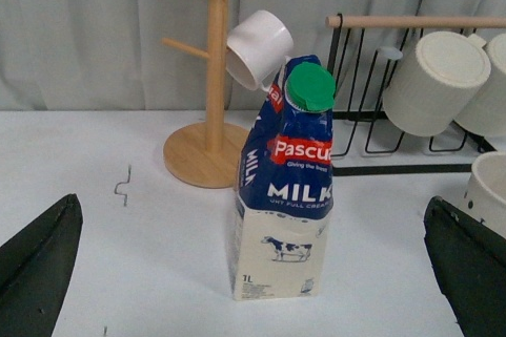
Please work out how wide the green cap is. 30 millimeters.
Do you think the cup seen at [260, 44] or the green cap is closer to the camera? The green cap.
